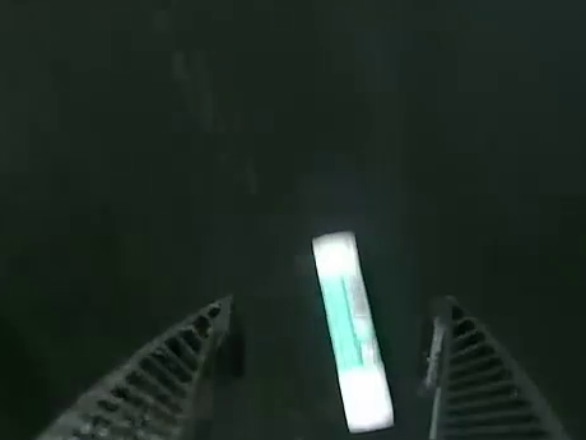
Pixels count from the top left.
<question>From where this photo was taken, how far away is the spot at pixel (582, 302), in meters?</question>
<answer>Its depth is about 0.259 m.</answer>
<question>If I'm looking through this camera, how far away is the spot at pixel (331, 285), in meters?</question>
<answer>0.266 m from the camera.</answer>
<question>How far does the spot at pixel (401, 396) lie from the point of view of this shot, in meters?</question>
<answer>Approximately 0.255 m.</answer>
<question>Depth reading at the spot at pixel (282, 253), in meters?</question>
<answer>The spot at pixel (282, 253) sits about 0.273 m away.</answer>
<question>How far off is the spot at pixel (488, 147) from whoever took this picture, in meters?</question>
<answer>Close to 0.279 m.</answer>
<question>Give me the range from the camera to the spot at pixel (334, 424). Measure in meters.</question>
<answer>Maybe 0.254 m.</answer>
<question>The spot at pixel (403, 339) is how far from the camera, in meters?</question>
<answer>It's 0.260 m away.</answer>
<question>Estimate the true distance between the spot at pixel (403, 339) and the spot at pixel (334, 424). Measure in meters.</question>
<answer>It's about 0.048 m.</answer>
